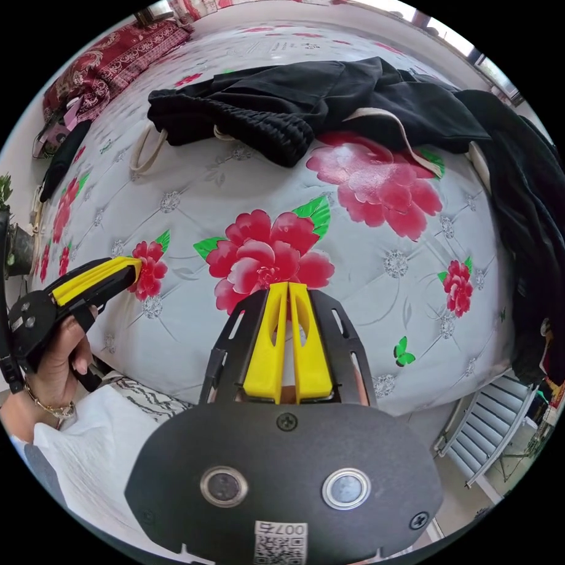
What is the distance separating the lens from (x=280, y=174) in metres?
0.166

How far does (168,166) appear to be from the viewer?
6.94 inches

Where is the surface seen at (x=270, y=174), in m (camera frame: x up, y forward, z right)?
(0.118, 0.167, -0.013)

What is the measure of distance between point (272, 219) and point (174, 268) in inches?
4.64

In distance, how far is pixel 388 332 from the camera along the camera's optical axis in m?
0.151

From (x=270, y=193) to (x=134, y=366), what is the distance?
10.75 inches

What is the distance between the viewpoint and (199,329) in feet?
0.521

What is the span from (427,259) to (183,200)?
0.955 ft

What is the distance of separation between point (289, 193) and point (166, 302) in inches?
6.88

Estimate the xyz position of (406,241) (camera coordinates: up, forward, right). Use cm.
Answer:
(4.6, 15.7, 13.6)

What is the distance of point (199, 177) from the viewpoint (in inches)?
6.75

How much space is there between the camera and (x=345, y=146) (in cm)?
16.5

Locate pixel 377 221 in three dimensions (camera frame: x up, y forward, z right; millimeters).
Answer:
(65, 159, 100)

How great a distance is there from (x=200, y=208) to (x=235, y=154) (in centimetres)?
8.1

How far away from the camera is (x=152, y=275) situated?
0.167 meters

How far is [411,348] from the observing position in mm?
147

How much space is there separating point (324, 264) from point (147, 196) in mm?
245

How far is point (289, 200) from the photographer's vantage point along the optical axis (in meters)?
0.164
